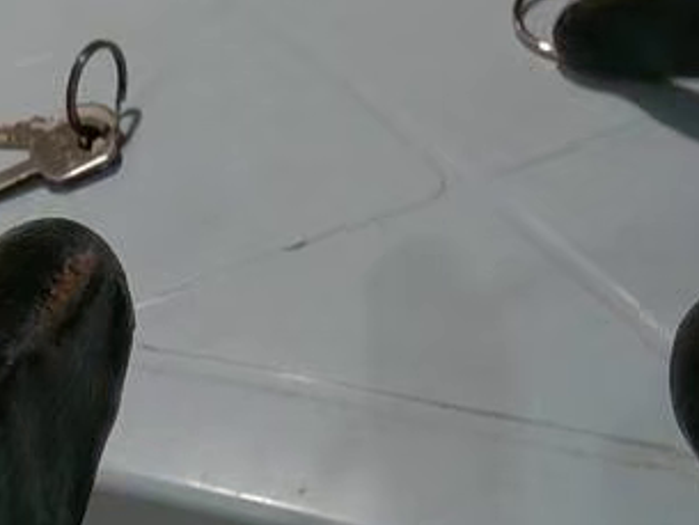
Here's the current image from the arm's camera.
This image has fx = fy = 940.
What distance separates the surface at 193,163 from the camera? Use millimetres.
approx. 245 millimetres
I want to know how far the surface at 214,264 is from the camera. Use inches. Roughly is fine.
approx. 9 inches
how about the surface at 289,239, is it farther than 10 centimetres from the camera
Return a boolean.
true
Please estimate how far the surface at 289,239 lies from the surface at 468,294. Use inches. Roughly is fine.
approx. 2 inches
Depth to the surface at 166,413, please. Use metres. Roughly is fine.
approx. 0.19 metres
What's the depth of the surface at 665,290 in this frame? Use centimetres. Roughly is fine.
approx. 21 centimetres
